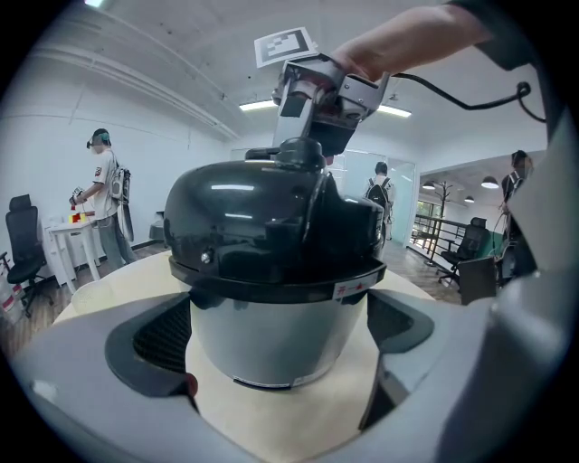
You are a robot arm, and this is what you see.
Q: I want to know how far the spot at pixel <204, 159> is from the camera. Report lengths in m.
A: Roughly 3.08 meters.
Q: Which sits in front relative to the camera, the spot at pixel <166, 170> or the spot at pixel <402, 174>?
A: The spot at pixel <166, 170> is in front.
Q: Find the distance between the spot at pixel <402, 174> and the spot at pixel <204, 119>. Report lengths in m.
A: About 5.17 meters, straight-line.
